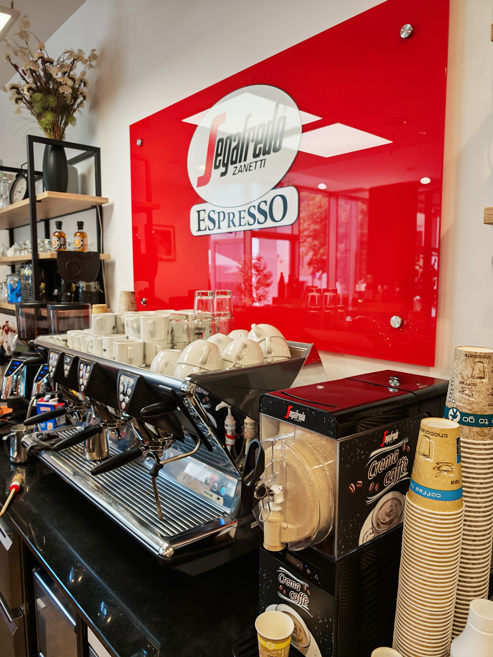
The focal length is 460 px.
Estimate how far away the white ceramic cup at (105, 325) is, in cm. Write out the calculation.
Edges: (91, 323), (115, 323)
Real size: about 8.7 cm
Size in pixels = 115 - 91 = 24 px
Depth = focal length * real size / size in pixels = 460 * 8.7 / 24 = 166.7 cm
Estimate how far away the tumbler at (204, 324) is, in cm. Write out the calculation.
Edges: (205, 312), (205, 340)
Real size: about 8.3 cm
Size in pixels = 340 - 312 = 28 px
Depth = focal length * real size / size in pixels = 460 * 8.3 / 28 = 136.4 cm
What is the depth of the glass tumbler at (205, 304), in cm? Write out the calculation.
Edges: (203, 290), (203, 313)
Real size: about 7.1 cm
Size in pixels = 313 - 290 = 23 px
Depth = focal length * real size / size in pixels = 460 * 7.1 / 23 = 142.0 cm
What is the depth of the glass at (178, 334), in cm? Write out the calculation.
Edges: (180, 313), (181, 350)
Real size: about 10.9 cm
Size in pixels = sqrt((181 - 180)^2 + (350 - 313)^2) = 37 px
Depth = focal length * real size / size in pixels = 460 * 10.9 / 37 = 135.5 cm
